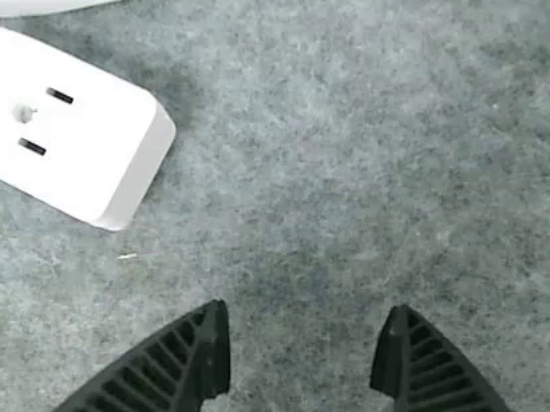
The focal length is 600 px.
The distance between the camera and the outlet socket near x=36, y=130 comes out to one hundred thirty-one millimetres.
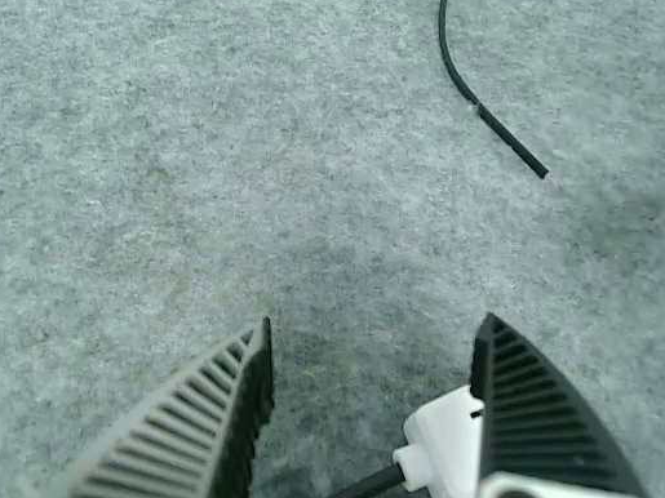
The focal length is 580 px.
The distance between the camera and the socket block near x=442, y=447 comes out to one hundred sixty-nine millimetres.
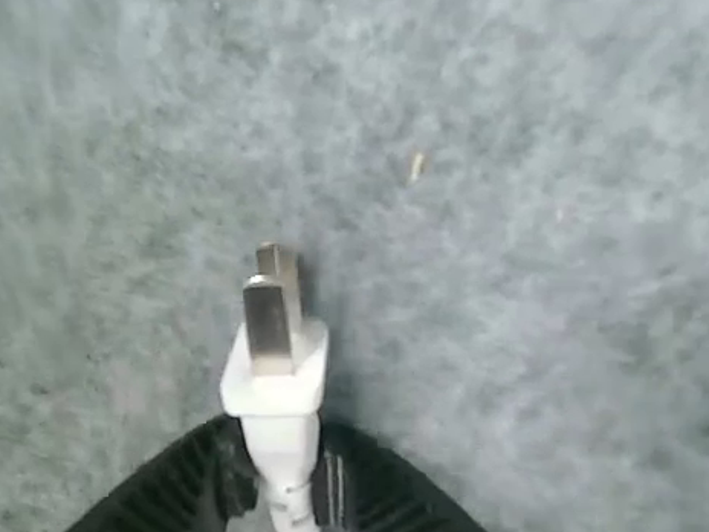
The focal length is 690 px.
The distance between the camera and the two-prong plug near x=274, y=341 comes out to one hundred three millimetres.
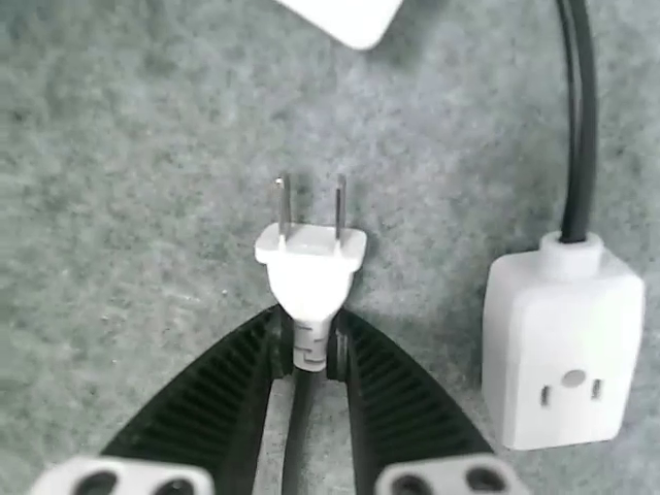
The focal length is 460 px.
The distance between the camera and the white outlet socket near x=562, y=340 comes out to one hundred two millimetres.
